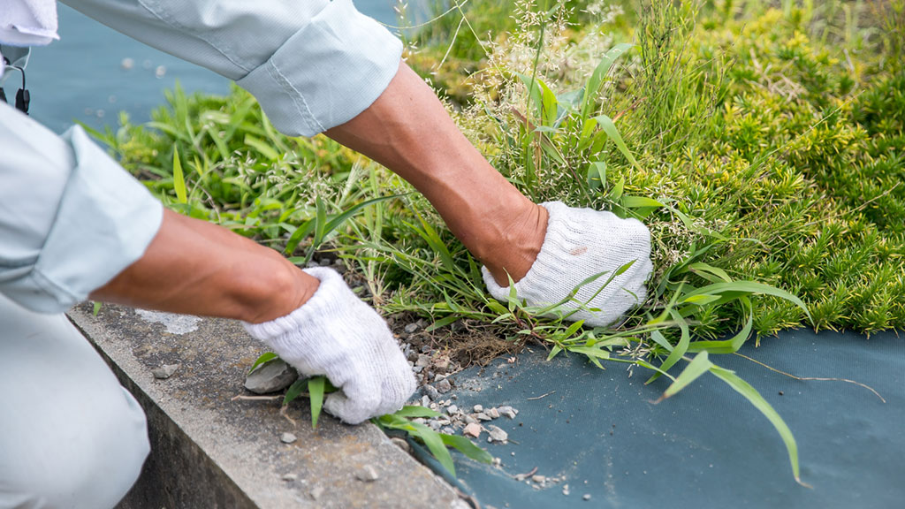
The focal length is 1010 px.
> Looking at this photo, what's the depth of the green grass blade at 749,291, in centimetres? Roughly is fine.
Around 96 centimetres
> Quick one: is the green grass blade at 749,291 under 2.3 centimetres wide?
Yep
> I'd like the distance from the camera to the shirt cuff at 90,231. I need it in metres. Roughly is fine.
Around 0.72 metres
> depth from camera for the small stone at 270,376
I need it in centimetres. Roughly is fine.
Around 91 centimetres
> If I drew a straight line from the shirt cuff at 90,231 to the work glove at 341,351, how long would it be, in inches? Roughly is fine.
Around 9 inches
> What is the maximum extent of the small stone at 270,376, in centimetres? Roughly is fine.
Around 5 centimetres
